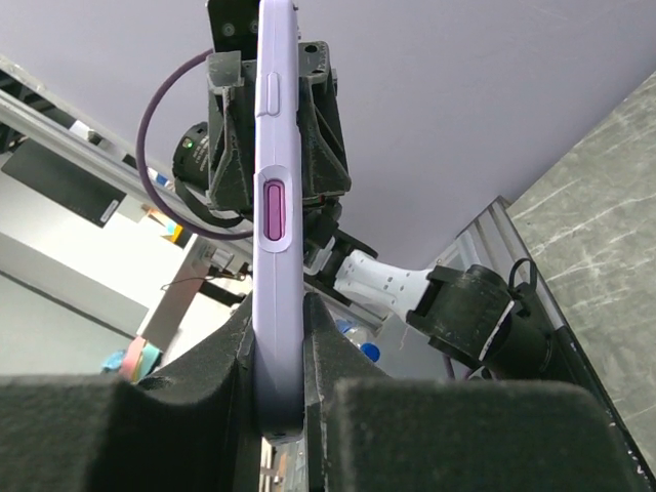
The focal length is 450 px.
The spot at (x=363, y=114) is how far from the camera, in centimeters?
64.4 centimeters.
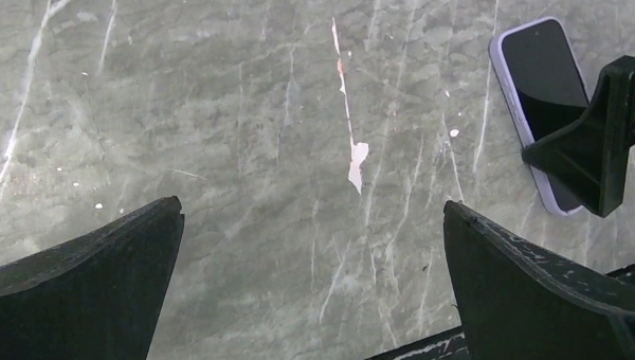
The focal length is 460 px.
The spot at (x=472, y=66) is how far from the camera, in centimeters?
33.8 centimeters.
